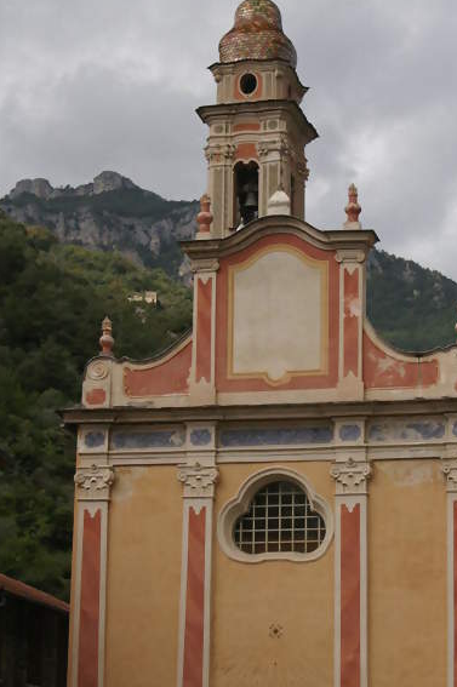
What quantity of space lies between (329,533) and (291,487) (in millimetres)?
1455

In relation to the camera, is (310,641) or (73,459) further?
(73,459)

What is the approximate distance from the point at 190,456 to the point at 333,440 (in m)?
3.03

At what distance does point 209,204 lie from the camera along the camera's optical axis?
35248mm

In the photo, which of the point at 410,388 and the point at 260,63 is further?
the point at 260,63

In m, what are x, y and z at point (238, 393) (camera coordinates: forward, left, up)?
(32.58, -0.20, -1.05)

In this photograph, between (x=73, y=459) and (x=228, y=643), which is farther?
(x=73, y=459)

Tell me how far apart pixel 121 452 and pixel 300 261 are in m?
5.56

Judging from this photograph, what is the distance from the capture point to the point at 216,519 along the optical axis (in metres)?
32.0

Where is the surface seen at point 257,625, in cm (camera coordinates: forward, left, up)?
(3113, -59, -572)

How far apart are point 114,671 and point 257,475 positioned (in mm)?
5003

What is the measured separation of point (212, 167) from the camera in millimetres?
37055

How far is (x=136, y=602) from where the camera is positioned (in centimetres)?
3182

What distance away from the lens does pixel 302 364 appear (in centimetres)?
3249

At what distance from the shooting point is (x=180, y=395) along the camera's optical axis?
1296 inches

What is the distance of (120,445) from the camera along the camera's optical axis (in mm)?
32896

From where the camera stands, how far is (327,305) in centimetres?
3259

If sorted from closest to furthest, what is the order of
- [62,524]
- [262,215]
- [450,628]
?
[450,628], [262,215], [62,524]

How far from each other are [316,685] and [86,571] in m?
5.41

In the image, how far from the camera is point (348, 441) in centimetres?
3163

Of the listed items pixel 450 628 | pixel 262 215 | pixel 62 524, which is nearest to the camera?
pixel 450 628

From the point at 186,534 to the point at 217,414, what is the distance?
258 centimetres

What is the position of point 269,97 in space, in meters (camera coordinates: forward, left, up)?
(37.43, -0.99, 5.89)
